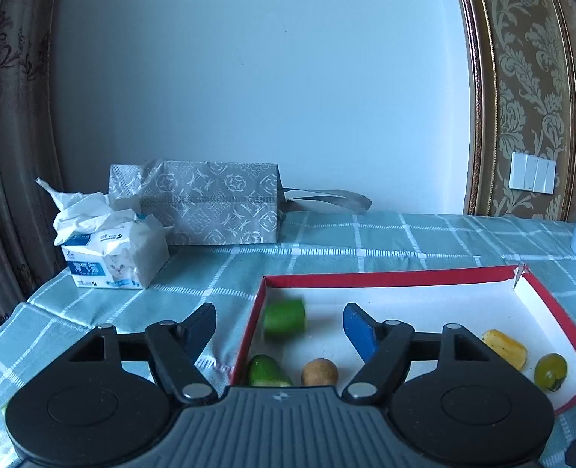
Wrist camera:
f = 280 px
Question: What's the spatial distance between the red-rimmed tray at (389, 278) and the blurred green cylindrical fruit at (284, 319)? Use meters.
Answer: 0.12

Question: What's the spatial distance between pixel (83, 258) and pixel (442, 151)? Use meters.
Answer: 0.76

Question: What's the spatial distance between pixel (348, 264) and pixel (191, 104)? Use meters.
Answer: 0.58

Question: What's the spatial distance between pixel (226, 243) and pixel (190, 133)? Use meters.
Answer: 0.42

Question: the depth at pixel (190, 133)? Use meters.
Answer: 0.68

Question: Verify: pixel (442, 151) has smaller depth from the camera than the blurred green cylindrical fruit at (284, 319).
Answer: no

